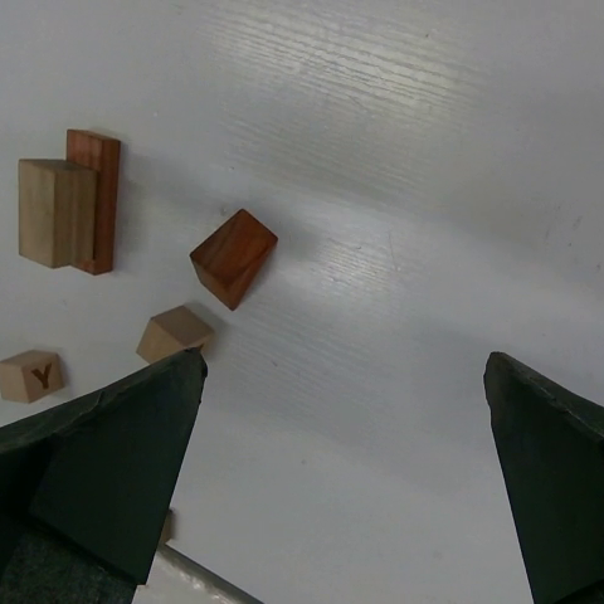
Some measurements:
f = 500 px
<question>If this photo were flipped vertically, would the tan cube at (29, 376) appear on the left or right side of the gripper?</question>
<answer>left</answer>
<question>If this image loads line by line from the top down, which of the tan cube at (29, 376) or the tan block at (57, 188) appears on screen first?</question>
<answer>the tan block</answer>
